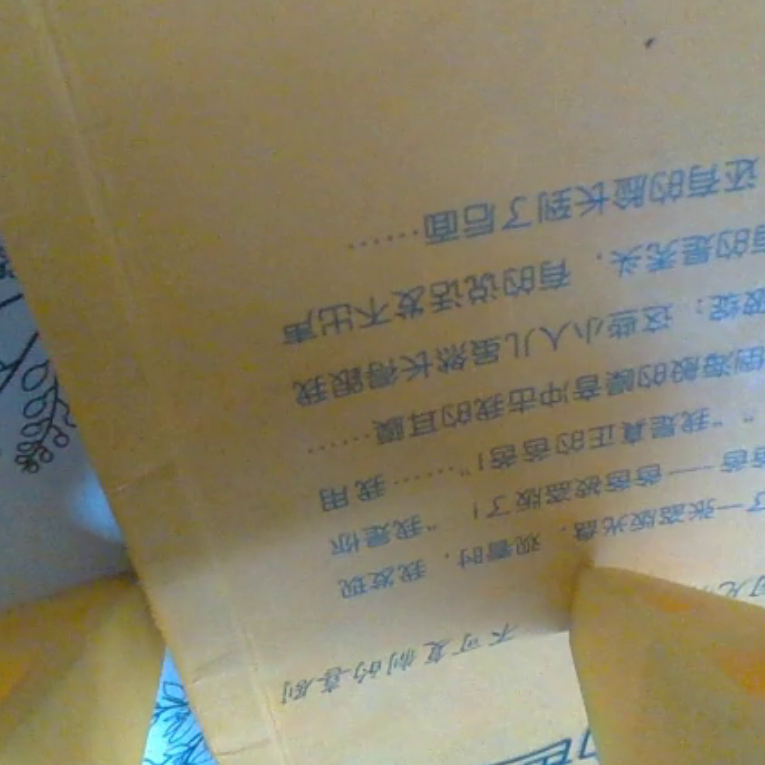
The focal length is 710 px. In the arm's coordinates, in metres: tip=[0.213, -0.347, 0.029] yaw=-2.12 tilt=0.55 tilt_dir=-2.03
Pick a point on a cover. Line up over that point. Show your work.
Cover: pixel (493, 180)
Spot straight below the gripper: (367, 602)
Error right in the image ≈ 0.007 m
Error up in the image ≈ 0.057 m
Image right, in the arm's axes = (cos(yaw), sin(yaw)) = (cos(-2.12), sin(-2.12)) = (-0.522, -0.853)
Image up, in the arm's axes = (-sin(yaw), cos(yaw)) = (0.853, -0.522)
Move = error right · image right + error up · image up = 0.007 · (-0.522, -0.853) + 0.057 · (0.853, -0.522) = (0.045, -0.036) m
New position = tip + move = (0.213, -0.347) + (0.045, -0.036) = (0.258, -0.383) m
Distance to move = √(0.045² + (-0.036)²) = 0.058 m
Lined up to begin with (within 0.02 m)? 0.058 ≥ 0.02, so no
